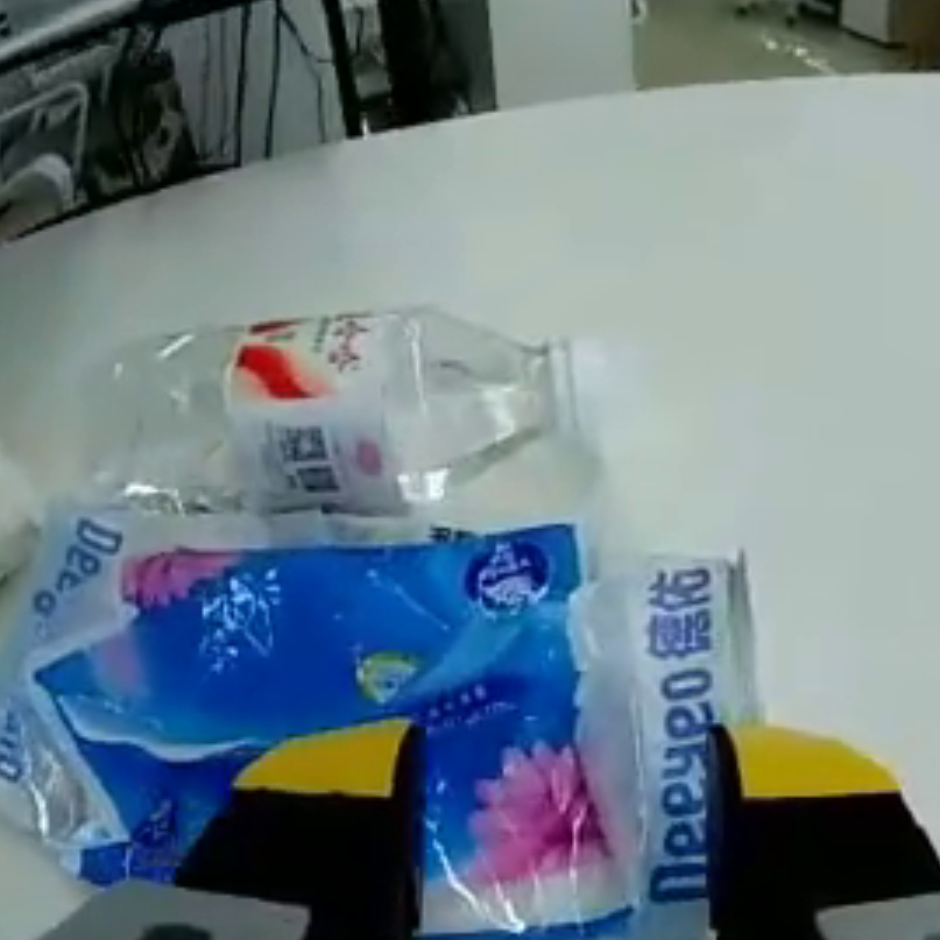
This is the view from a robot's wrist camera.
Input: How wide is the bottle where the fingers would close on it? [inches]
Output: 2.3 inches
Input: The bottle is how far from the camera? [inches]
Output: 8.1 inches
